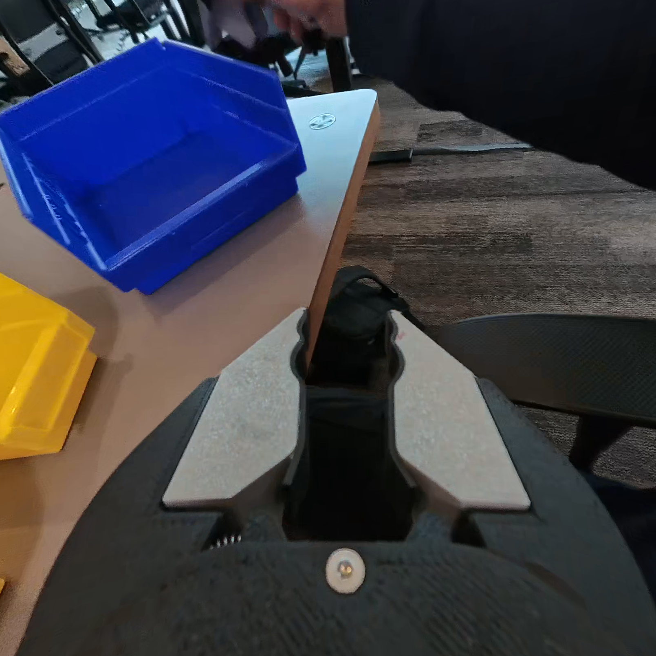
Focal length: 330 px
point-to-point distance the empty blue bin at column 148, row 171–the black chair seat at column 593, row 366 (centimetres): 55.8
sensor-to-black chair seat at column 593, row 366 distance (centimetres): 24.5
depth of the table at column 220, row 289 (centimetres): 30.6
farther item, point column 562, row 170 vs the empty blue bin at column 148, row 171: point column 562, row 170
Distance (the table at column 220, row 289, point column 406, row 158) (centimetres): 160.8
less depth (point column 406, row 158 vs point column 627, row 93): point column 627, row 93
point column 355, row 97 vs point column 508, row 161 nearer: point column 355, row 97
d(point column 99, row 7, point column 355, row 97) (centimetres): 443.9
